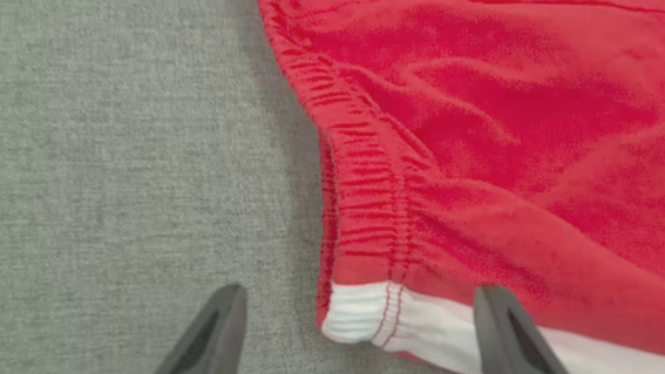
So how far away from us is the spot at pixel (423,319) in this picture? Around 4.8 in.
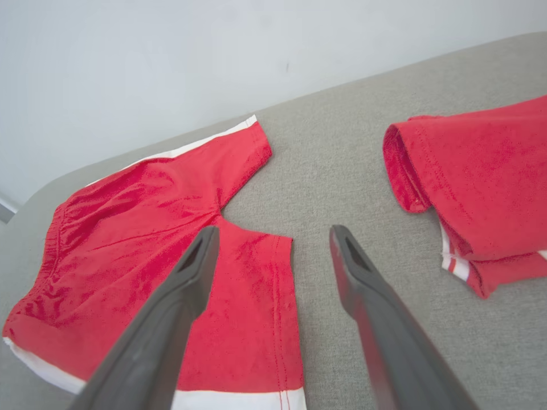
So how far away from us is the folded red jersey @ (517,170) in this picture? Around 7.2 in.
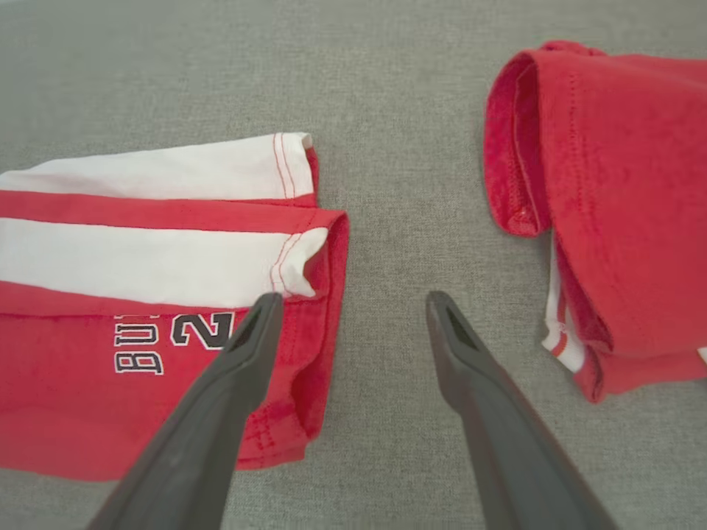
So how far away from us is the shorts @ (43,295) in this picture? Around 6.6 in.
